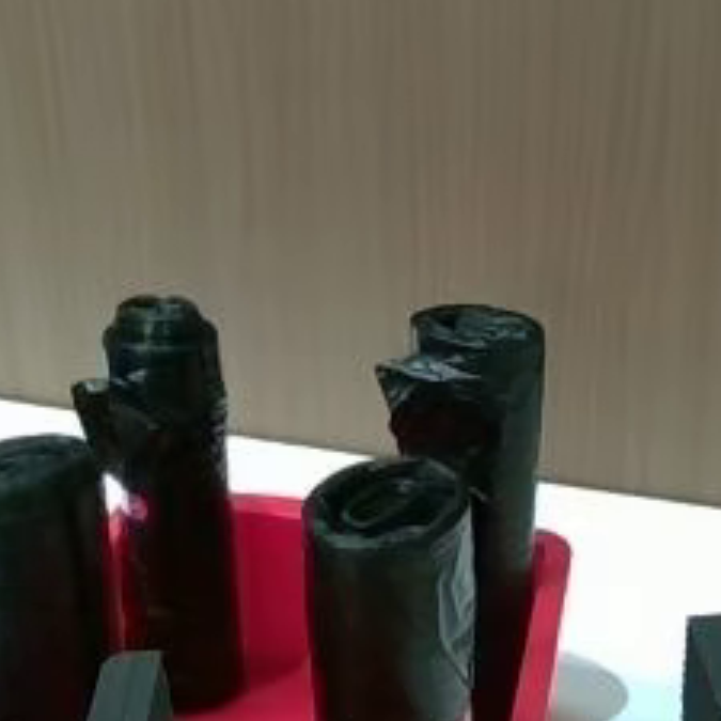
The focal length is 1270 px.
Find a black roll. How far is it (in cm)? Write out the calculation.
Pixel: (386, 520)
Edges: (314, 700), (468, 695)
Size in the image = sqrt((468 - 314)^2 + (700 - 695)^2) = 154 px
Physical size ≈ 4.2 cm
Depth = focal length * physical size / size in the image = 1270 * 4.2 / 154 = 34.6 cm
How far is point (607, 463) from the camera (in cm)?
64.2
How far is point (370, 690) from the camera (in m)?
0.327
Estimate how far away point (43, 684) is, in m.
0.345
